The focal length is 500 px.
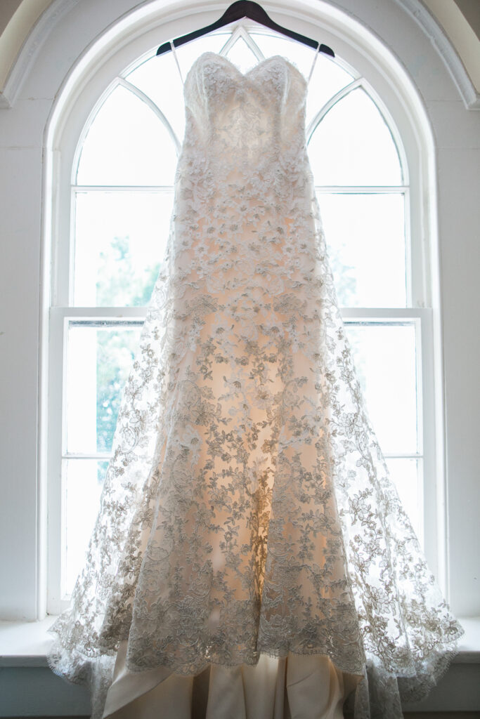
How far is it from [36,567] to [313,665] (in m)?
0.85

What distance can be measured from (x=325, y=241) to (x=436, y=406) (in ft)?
2.12

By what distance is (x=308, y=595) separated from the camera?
1052 mm

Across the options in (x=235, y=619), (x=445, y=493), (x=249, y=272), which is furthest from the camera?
(x=445, y=493)

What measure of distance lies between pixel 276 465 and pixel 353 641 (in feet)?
1.22

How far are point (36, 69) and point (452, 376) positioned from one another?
5.19 ft

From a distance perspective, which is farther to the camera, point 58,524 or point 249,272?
point 58,524

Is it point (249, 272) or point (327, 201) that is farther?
point (327, 201)

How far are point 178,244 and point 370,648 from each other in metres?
1.03

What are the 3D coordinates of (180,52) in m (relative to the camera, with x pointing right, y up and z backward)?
(-0.20, 1.02, -1.67)

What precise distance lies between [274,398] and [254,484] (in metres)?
0.20

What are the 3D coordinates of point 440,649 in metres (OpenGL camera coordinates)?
(0.46, -0.66, -1.15)

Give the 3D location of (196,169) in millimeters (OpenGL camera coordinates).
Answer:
(-111, 483, -1278)

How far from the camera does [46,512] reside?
1518 millimetres

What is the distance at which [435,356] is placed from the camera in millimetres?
1572

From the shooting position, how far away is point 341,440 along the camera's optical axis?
1.16m

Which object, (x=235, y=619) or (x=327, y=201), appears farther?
(x=327, y=201)

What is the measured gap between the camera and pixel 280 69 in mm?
1308

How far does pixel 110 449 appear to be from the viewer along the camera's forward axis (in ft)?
5.24

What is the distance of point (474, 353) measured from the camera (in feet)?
4.93

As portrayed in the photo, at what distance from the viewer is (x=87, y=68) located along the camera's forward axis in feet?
5.36

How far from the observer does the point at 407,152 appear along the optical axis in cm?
166

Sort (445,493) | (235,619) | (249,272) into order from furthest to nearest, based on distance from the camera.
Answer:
1. (445,493)
2. (249,272)
3. (235,619)
